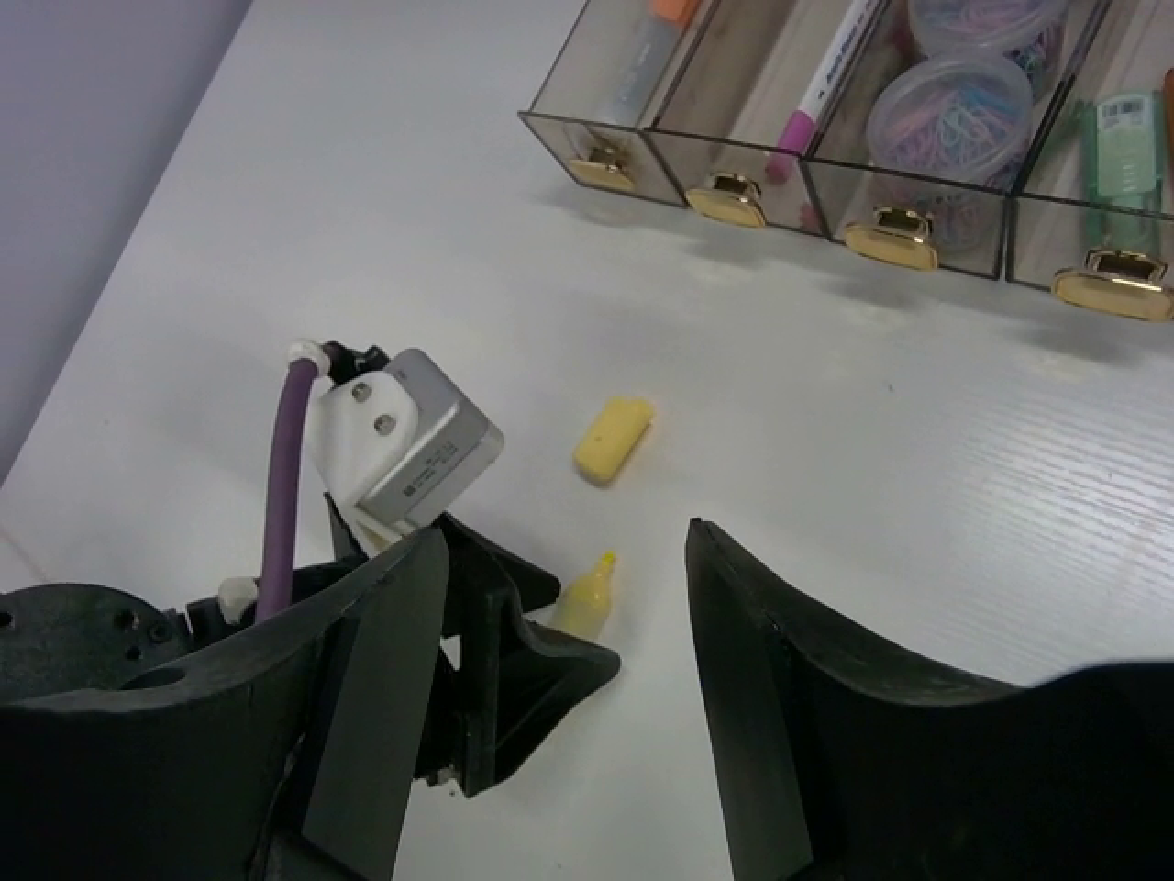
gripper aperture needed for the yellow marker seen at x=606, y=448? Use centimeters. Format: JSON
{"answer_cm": 2.4}
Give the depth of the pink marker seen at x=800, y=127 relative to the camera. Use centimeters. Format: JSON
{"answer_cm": 35.7}
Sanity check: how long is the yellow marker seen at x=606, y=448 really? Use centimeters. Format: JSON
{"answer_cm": 4.4}
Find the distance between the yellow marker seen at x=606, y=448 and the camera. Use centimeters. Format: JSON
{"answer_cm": 35.0}
